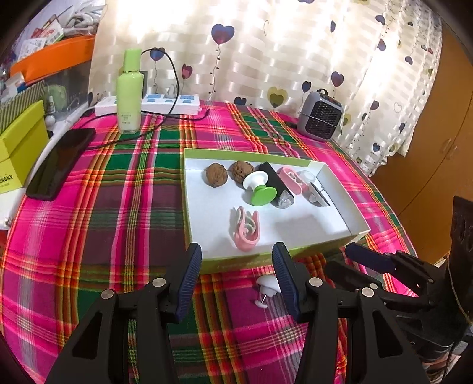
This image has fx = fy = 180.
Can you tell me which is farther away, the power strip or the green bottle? Looks like the power strip.
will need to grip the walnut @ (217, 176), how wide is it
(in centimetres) 2.5 cm or so.
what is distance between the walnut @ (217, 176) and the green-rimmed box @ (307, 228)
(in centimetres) Around 13.5 cm, point to point.
